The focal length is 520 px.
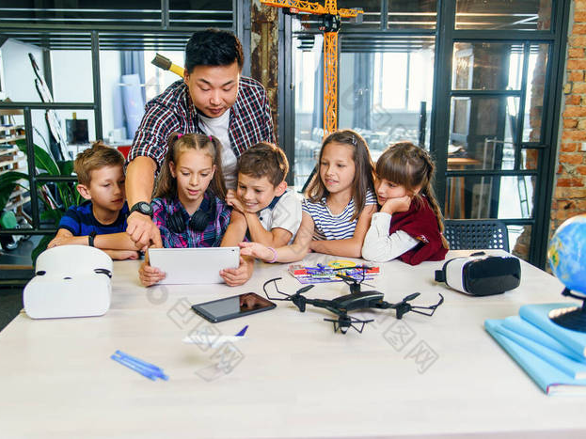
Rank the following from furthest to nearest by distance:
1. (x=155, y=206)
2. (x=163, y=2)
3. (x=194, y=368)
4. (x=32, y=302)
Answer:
(x=163, y=2) → (x=155, y=206) → (x=32, y=302) → (x=194, y=368)

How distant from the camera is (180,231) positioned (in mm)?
1865

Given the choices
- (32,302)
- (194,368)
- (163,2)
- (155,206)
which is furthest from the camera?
(163,2)

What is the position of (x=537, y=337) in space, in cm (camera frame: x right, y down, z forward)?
(50, 24, 106)

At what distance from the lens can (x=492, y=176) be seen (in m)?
3.62

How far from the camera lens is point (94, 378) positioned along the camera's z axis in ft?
3.17

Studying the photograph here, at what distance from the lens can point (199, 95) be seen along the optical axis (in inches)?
69.1

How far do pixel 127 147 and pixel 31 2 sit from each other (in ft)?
4.21

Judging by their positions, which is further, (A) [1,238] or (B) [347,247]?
(A) [1,238]

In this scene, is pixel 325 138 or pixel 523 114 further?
pixel 523 114

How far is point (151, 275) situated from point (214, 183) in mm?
550

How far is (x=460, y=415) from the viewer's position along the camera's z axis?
0.86 metres

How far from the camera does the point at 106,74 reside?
14.0ft

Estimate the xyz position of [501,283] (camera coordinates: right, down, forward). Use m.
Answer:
(0.57, 0.18, 1.44)

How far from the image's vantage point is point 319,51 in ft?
11.2

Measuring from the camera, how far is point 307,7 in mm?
3179

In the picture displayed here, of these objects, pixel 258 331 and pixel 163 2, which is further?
pixel 163 2

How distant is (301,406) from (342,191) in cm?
122

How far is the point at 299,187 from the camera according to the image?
3.65 meters

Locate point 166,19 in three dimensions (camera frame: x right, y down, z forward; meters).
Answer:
(-0.78, -1.25, 3.22)

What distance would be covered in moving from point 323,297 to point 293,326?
21 cm

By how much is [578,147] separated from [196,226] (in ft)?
9.18

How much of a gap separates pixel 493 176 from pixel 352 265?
90.8 inches
